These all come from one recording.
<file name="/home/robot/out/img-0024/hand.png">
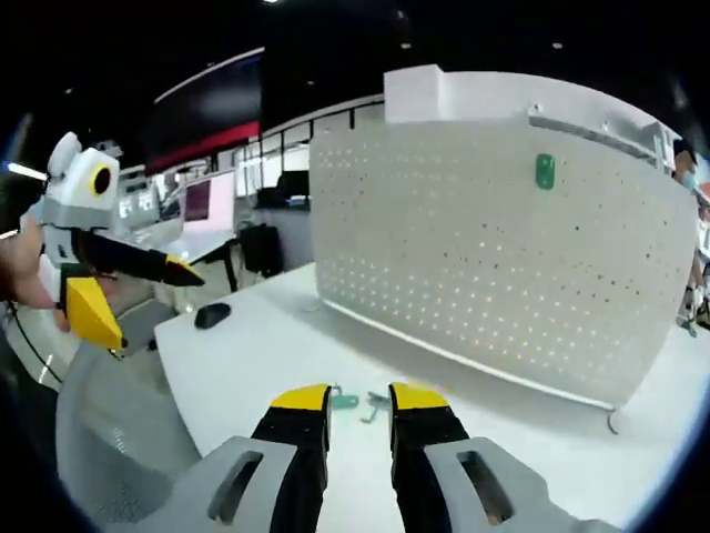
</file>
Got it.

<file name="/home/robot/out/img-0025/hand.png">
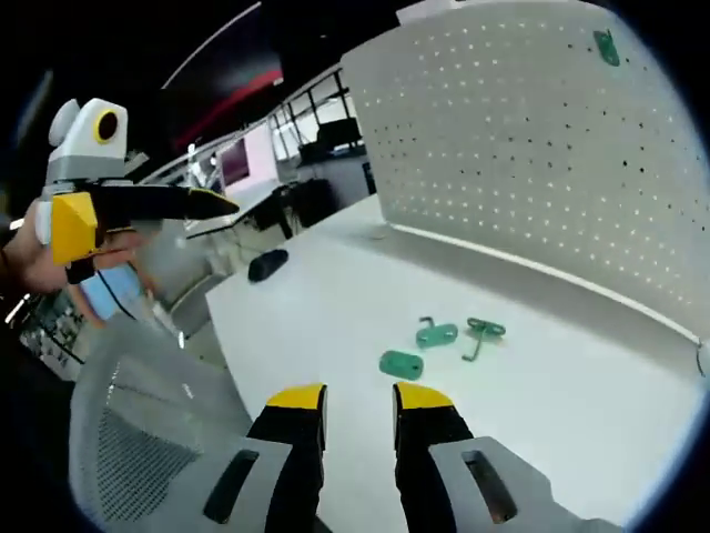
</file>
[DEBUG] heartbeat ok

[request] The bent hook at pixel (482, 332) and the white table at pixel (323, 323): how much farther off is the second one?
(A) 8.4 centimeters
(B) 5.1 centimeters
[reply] A
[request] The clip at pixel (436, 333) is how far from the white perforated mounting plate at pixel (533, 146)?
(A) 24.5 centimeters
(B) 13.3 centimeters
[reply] A
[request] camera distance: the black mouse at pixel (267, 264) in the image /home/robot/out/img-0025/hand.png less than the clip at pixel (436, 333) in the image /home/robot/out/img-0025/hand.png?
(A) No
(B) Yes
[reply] A
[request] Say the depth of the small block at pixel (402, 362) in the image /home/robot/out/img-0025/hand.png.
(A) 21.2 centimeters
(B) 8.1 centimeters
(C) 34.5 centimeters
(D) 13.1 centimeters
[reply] A
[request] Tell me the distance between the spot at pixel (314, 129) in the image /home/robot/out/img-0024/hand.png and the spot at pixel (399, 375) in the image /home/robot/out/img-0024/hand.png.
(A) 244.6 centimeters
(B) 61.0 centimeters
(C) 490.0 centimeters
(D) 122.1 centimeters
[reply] C
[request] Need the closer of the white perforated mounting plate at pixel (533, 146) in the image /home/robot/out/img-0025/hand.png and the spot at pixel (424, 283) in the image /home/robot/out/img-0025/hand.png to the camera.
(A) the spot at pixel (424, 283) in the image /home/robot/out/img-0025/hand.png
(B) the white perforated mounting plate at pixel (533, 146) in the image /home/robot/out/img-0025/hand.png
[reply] B
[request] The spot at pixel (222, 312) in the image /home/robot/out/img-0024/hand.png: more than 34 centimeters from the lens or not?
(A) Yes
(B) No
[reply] A
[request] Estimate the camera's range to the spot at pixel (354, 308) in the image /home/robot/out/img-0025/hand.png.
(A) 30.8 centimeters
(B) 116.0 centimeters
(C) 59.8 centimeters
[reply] A
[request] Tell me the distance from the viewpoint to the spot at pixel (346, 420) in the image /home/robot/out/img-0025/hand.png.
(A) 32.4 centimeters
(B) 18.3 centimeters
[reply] B
